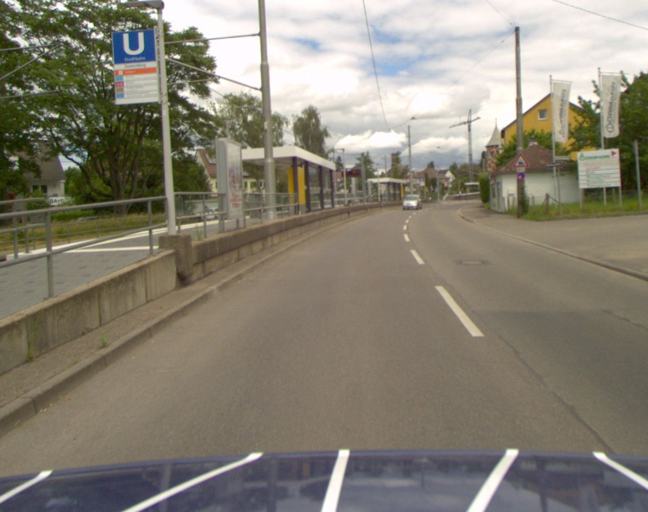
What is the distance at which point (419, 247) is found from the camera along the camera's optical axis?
51.5 ft

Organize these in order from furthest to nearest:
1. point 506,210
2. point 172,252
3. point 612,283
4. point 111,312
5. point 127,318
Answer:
point 506,210
point 612,283
point 172,252
point 127,318
point 111,312

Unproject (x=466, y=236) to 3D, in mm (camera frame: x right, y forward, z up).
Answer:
(5424, 18622, 787)

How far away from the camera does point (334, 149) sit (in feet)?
218

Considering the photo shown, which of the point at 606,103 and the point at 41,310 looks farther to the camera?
the point at 606,103

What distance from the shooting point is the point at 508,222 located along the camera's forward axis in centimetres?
2369

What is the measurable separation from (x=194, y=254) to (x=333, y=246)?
28.2 feet

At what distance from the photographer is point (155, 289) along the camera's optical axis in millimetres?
7298

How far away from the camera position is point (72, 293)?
5943mm

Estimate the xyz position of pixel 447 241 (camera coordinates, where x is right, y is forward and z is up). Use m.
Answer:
(4.37, 17.33, 0.55)

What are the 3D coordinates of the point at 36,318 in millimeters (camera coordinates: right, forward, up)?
(-2774, 5057, -582)

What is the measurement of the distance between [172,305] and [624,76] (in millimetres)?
25459

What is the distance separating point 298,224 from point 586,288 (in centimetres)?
1171

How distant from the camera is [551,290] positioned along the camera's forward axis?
852 centimetres

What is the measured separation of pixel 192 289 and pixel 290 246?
7641 mm

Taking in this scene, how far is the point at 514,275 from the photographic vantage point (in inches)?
395

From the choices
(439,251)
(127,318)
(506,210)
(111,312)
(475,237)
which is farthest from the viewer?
(506,210)

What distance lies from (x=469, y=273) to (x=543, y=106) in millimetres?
49599

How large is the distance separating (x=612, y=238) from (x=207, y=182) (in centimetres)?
6765

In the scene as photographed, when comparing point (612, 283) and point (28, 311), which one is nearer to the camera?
point (28, 311)

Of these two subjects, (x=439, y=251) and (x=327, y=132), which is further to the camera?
(x=327, y=132)

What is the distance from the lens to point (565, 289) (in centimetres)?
837

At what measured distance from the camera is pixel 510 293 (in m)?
8.25
